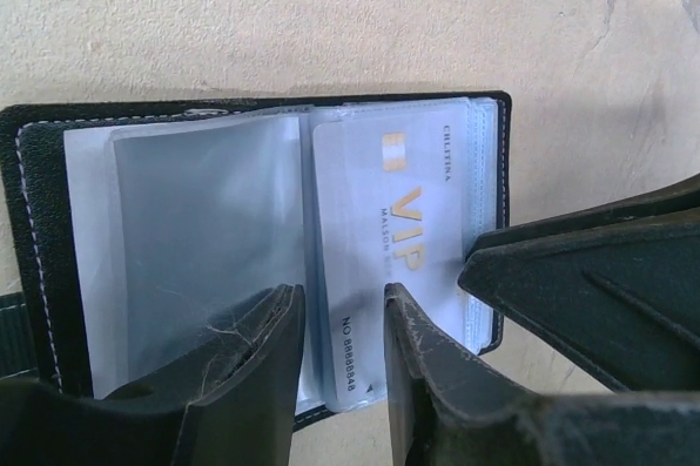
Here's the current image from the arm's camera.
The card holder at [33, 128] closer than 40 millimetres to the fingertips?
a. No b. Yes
a. No
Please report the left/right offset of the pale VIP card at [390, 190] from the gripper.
right: 15 millimetres
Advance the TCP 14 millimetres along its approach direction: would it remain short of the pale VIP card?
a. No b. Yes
b. Yes
